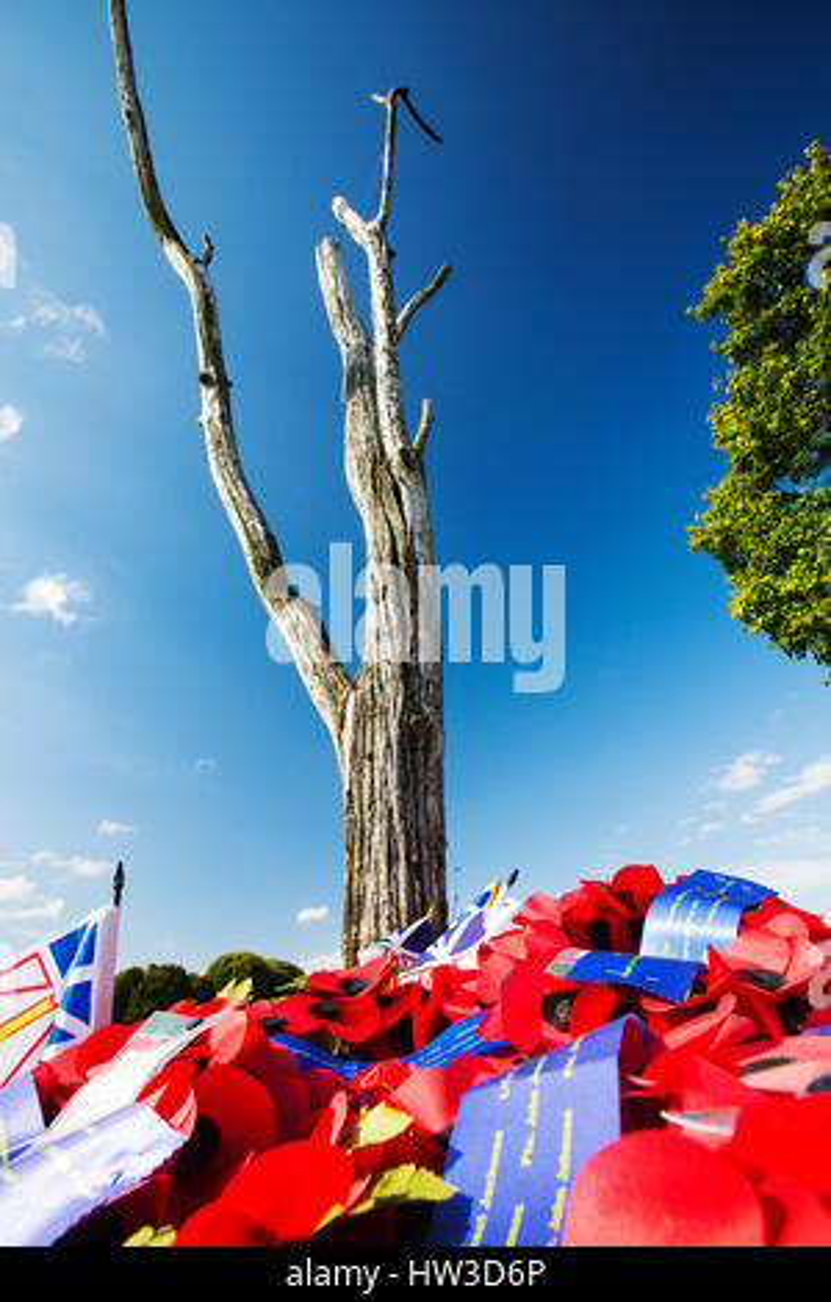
[request] Along its longest axis, how long is the artificial poppy flower near <663, 1198>?
A: 9.3 cm
B: 5.0 cm
C: 1.5 cm
D: 2.7 cm
[reply] B
[request] How wide is the blue sash near <530, 1142>, for grasping purposes?
A: 4.6 cm
B: 2.5 cm
[reply] A
[request] Which sits closer to the camera, the green leaf near <405, 1189> or the flag near <472, 926>, in this frame?
A: the green leaf
B: the flag
[reply] A
[request] Depth to the blue ribbon near <416, 1059>, please.
A: 133.6 cm
B: 39.9 cm
C: 73.0 cm
D: 244.3 cm
[reply] B
[request] For my depth test, please say which of the blue sash near <530, 1142> and the artificial poppy flower near <663, 1198> is the farther object.
A: the artificial poppy flower
B: the blue sash
[reply] B
